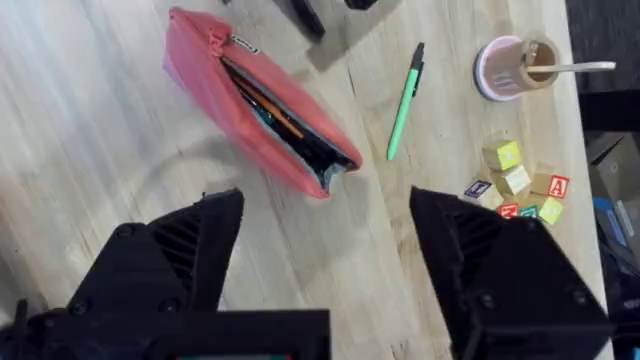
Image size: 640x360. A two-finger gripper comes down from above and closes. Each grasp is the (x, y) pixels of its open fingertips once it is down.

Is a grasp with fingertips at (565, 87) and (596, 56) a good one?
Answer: Yes

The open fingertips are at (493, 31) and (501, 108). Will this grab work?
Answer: No

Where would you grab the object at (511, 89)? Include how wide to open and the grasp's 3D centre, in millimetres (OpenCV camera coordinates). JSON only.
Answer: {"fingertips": [[522, 30], [527, 100]], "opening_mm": 80, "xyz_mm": [234, -127, 426]}

